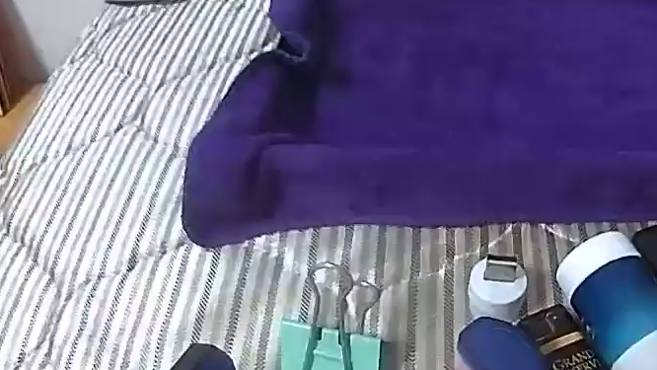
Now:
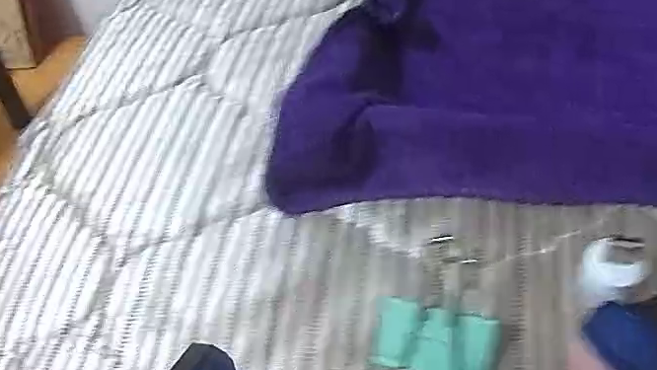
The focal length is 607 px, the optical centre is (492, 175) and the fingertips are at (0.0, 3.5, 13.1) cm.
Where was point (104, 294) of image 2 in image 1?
[52, 326]
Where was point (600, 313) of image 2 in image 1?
[470, 329]
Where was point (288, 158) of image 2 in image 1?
[200, 198]
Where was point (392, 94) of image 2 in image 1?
[300, 132]
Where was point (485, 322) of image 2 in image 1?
[374, 340]
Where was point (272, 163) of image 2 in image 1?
[186, 203]
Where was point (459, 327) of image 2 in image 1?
[349, 346]
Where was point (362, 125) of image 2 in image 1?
[265, 164]
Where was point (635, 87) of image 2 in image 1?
[541, 108]
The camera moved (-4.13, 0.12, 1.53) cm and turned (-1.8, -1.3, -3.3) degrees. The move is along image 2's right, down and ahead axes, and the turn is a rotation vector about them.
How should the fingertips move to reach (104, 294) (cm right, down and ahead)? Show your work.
Same point in image 1: (52, 326)
Lens distortion: too large to triangulate
Depth by eye ~ 21.7 cm
Right of the camera ~ -16.6 cm
Down from the camera ~ 5.1 cm
Offset = (right, down, depth) - fingertips = (-16.6, 5.1, 21.7) - (0.0, 3.5, 13.1) = (-16.6, 1.6, 8.6) cm
Between the fingers? no
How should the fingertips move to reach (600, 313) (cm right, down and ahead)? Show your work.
Same point in image 1: (470, 329)
Lens distortion: small
Without the rotation = (470, 329) rotated by (1.8, 1.3, 3.3) degrees = (476, 308)
Disparity in x = 476 - 600 = -124 px
Pixels from centre = 476 - 492 = -16 px
Depth = (focal length * move right - pixels from centre * move ahead) / disparity = (607 * (-4.13) - (-16) * 1.53) / (-124) = (-2506.91 - (-24.48)) / (-124) = -2482.43 / (-124) = 20.0 cm
Right of the camera ~ 3.7 cm
Down from the camera ~ 4.7 cm
Offset = (right, down, depth) - fingertips = (3.7, 4.7, 20.0) - (0.0, 3.5, 13.1) = (3.7, 1.2, 6.9) cm
Between the fingers? no
